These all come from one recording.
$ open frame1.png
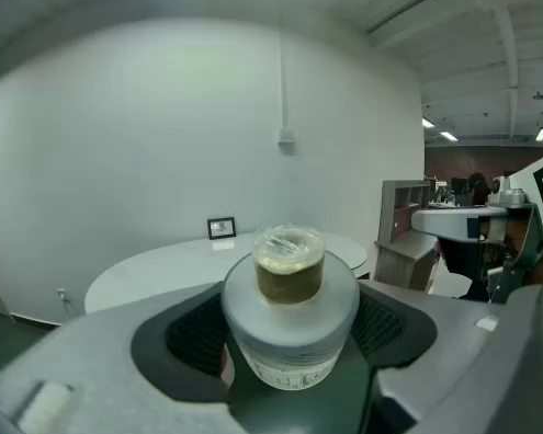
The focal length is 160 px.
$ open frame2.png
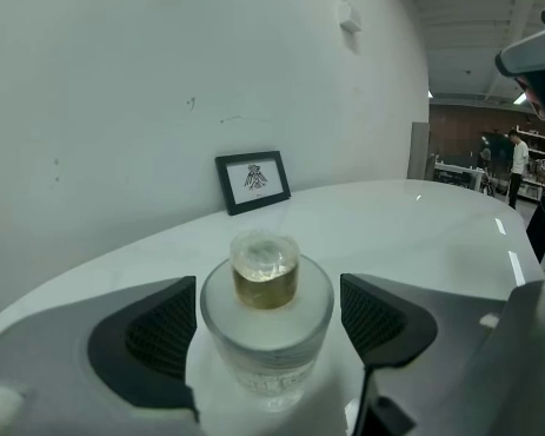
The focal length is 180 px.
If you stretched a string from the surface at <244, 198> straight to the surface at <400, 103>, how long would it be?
about 114.3 centimetres
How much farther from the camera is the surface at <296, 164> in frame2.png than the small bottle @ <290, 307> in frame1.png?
38.5 centimetres
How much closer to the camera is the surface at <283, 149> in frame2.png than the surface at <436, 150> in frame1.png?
279.9 centimetres
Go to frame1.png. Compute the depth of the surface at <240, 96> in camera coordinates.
about 82.9 centimetres
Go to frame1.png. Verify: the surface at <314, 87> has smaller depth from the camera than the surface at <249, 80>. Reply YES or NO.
NO
